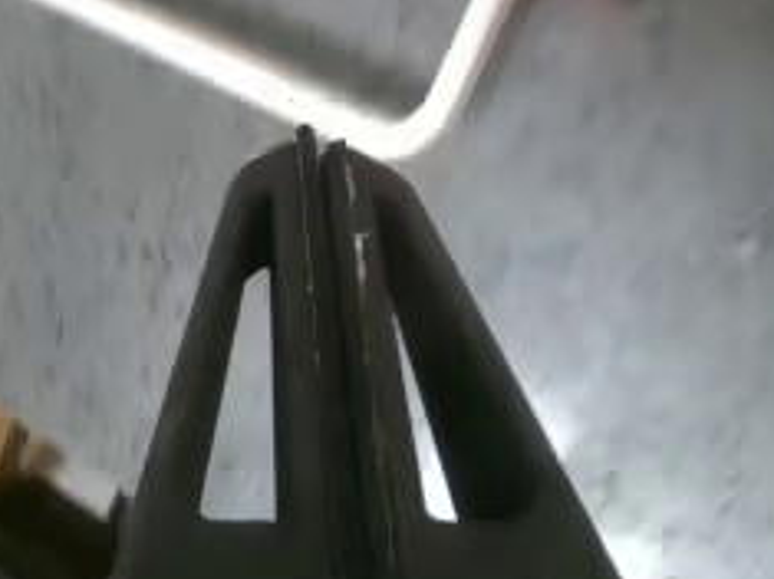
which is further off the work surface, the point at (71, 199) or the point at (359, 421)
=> the point at (359, 421)
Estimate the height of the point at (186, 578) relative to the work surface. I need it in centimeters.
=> 21.2 centimetres
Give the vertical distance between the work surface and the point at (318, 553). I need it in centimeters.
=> 20.7 centimetres
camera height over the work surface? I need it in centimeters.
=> 28.2 centimetres
